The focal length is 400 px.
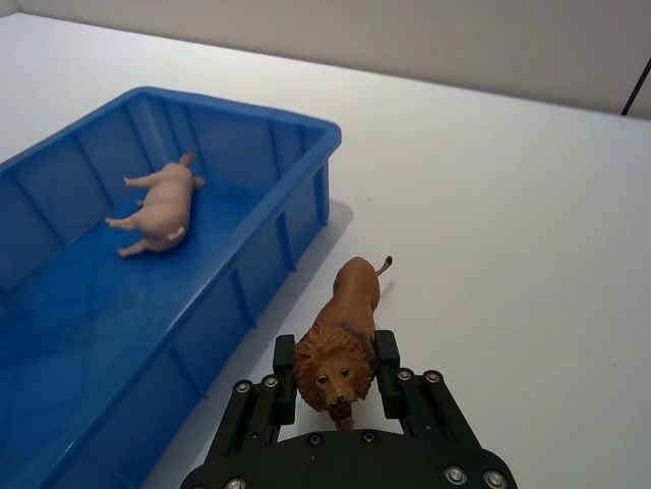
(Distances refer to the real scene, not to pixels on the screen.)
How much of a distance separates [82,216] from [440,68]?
0.381m

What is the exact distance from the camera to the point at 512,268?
25.5 cm

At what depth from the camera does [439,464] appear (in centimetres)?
10.0

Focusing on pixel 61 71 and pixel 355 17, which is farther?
pixel 61 71

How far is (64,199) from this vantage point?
273 millimetres

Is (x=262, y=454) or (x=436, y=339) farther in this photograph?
(x=436, y=339)

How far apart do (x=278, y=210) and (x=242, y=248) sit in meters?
0.031

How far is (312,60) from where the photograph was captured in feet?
1.667

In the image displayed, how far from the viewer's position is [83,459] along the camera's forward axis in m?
0.139

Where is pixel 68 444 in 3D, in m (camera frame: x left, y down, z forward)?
(0.082, 0.064, 0.128)

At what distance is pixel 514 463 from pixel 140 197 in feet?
0.995

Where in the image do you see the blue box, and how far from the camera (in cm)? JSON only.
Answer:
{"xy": [236, 138], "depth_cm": 29.2}

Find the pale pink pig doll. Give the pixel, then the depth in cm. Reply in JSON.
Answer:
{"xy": [158, 204], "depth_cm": 27.2}

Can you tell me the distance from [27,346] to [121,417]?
12.1 cm

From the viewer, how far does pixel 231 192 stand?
0.321 meters

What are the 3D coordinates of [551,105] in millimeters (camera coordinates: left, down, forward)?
(-226, -138, 392)

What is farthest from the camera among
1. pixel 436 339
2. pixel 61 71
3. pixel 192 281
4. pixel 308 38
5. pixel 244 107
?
pixel 61 71

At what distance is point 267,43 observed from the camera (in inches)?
20.63

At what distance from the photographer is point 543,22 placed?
1.200 feet

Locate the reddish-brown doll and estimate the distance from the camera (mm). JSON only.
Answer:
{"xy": [351, 300], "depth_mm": 177}
